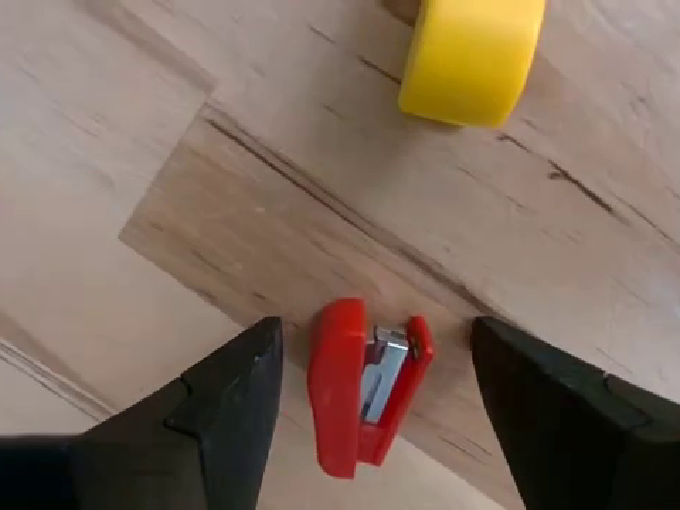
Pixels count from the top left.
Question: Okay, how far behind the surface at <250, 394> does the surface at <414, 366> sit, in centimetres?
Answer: 2.3 cm.

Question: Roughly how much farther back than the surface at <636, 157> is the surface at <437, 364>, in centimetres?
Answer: 2.0 cm.

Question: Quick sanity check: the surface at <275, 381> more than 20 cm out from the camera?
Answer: No.

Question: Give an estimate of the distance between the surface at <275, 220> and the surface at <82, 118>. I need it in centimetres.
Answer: 4.7 cm.

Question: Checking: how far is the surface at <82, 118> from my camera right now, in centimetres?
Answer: 9.9 cm.

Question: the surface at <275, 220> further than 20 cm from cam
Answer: No.

